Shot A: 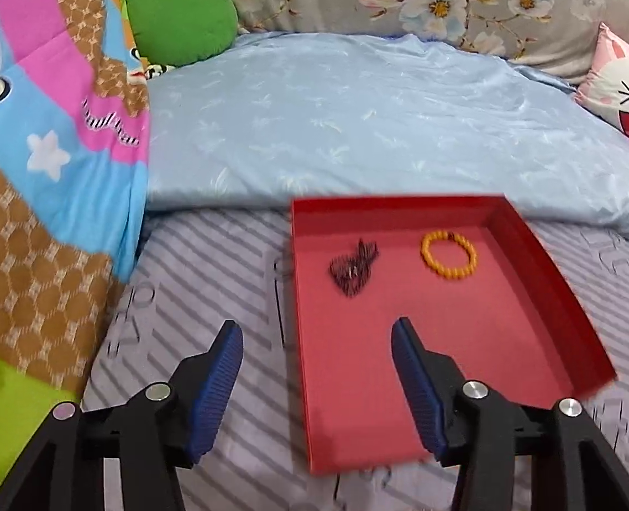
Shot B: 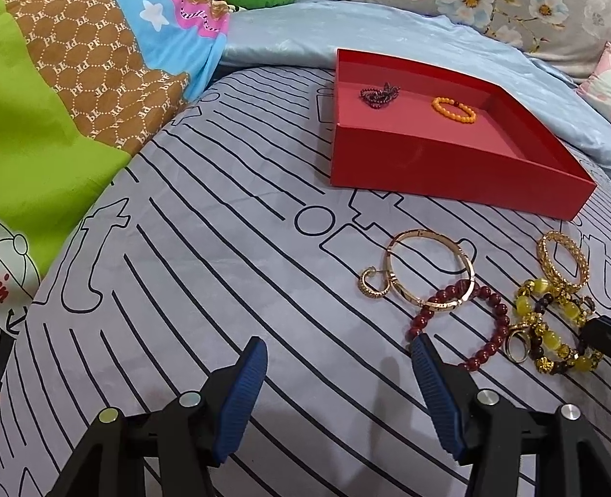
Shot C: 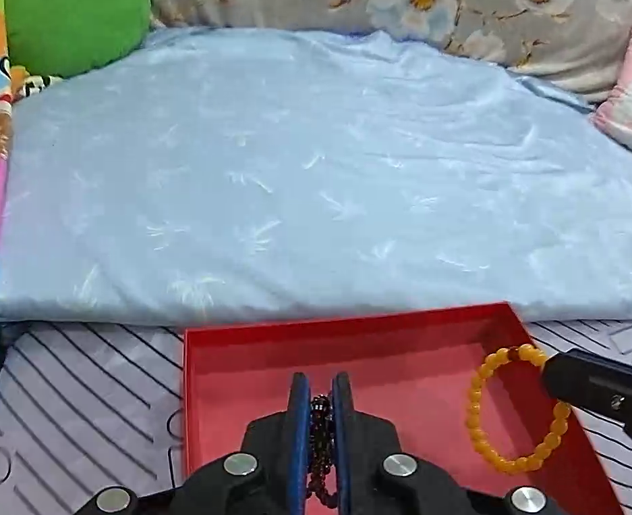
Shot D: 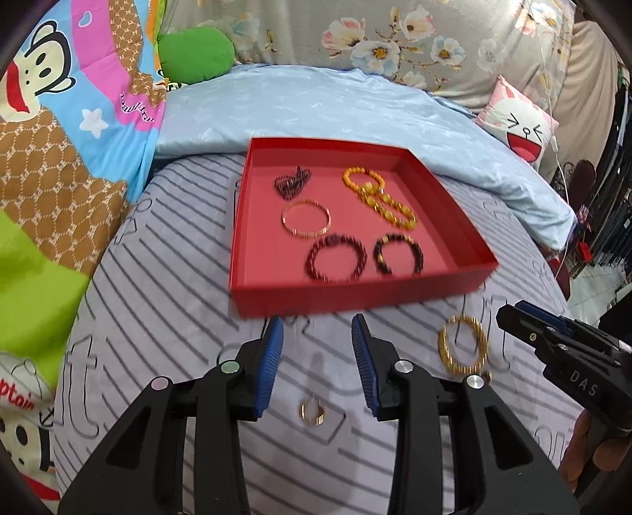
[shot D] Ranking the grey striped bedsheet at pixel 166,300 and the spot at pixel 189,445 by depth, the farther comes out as the grey striped bedsheet at pixel 166,300.
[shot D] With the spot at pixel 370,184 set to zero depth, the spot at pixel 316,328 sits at -11.6 cm.
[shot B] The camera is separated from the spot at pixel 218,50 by 36.1 cm.
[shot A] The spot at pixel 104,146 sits 36.1 cm from the camera.
